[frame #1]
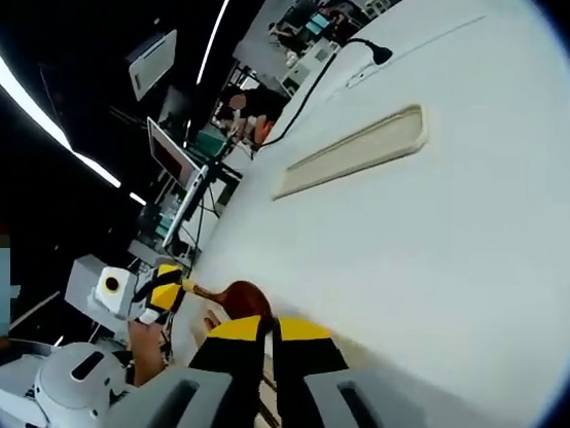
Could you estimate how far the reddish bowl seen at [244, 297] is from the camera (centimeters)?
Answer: approximately 14.2 cm
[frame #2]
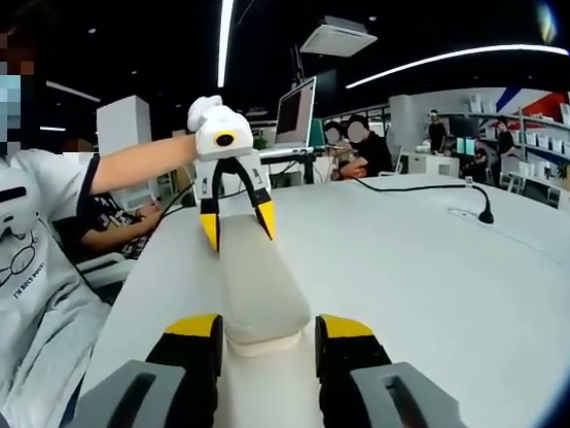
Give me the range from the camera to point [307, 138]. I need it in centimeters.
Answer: approximately 64.9 cm
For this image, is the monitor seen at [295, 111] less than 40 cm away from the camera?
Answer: no
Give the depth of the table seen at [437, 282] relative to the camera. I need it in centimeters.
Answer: approximately 17.3 cm
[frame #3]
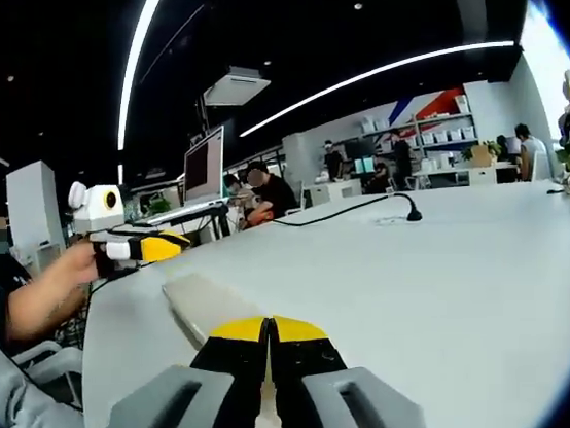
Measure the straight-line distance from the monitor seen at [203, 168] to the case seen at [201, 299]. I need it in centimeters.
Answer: approximately 64.8 cm
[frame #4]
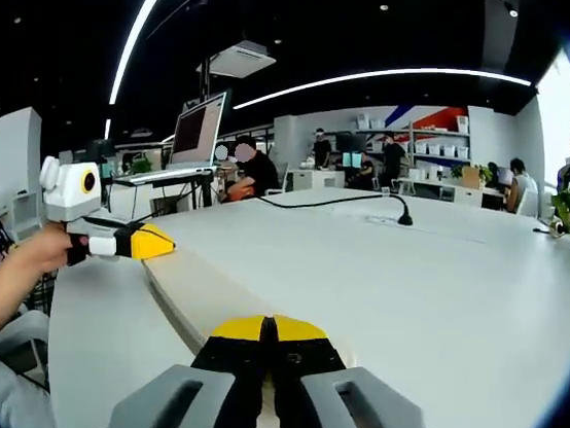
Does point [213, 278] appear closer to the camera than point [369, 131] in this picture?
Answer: yes
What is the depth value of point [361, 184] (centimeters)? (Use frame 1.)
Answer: approximately 17.5 cm
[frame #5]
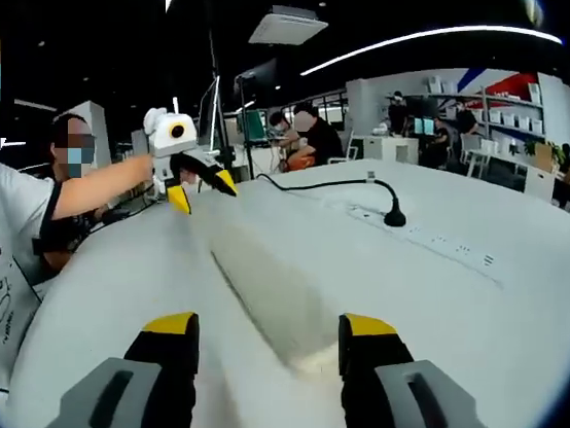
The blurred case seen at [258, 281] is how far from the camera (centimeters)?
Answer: approximately 23.0 cm
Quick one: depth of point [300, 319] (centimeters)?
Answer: approximately 17.3 cm
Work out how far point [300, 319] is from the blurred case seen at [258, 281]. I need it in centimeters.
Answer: approximately 7.3 cm
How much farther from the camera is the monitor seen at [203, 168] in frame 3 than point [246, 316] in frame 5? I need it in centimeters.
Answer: 56.7 cm
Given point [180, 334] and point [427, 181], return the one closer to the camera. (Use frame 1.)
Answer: point [427, 181]
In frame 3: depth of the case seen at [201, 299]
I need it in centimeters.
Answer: approximately 19.5 cm
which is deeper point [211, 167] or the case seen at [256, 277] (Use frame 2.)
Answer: point [211, 167]
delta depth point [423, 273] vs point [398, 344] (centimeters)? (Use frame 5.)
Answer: approximately 13.4 cm
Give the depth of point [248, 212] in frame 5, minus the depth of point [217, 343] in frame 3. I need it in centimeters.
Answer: 37.3 cm
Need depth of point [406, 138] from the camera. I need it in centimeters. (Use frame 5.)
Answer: approximately 326.0 cm
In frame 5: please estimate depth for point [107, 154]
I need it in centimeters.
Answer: approximately 388.8 cm
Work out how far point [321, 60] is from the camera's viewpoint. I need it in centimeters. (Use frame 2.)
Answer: approximately 351.8 cm
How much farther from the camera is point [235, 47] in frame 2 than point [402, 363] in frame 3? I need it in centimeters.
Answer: 276.6 cm
